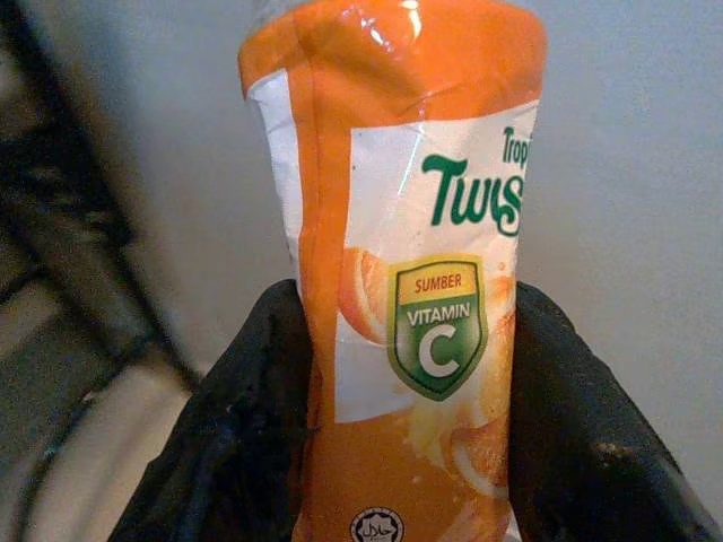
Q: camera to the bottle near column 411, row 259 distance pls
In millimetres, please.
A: Around 66 mm.
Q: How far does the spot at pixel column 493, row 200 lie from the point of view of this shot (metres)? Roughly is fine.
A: Around 0.07 m.
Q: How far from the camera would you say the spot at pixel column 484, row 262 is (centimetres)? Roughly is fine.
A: Around 7 cm.
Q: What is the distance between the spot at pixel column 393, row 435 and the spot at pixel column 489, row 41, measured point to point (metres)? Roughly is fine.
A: Around 0.06 m.
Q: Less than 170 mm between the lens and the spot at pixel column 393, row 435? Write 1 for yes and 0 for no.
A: 1
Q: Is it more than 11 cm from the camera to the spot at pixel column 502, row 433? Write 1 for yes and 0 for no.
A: 0
